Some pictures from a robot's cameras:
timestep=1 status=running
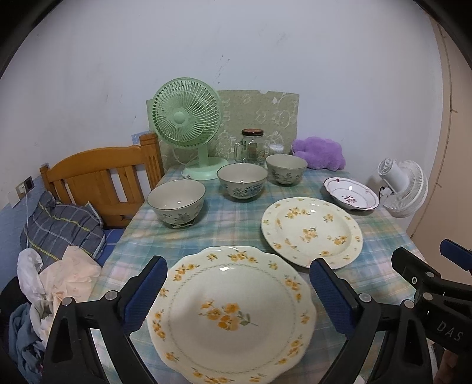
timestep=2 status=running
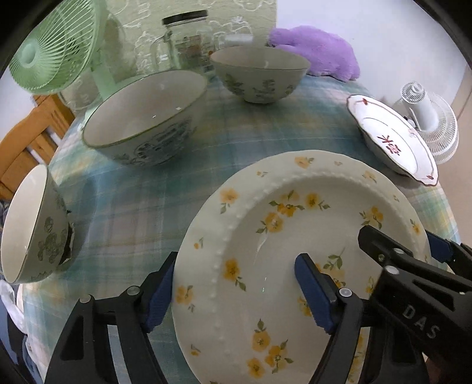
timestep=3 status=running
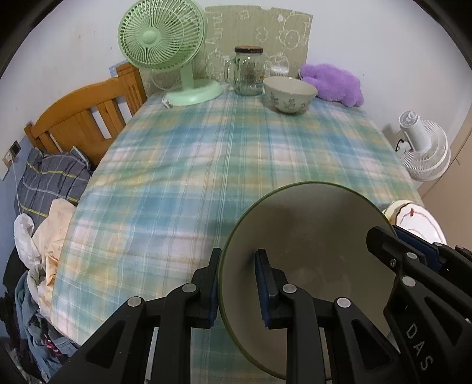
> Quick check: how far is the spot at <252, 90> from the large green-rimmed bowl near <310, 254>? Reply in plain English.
43.9 cm
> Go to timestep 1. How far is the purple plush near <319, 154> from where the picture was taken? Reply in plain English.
Somewhere near 60.9 cm.
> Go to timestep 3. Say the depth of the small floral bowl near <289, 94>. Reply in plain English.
Approximately 30.0 cm.
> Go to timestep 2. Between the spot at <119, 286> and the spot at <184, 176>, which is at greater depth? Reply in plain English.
The spot at <184, 176>, I'd say.
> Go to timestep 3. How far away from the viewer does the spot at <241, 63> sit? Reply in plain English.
34.7 cm or so.
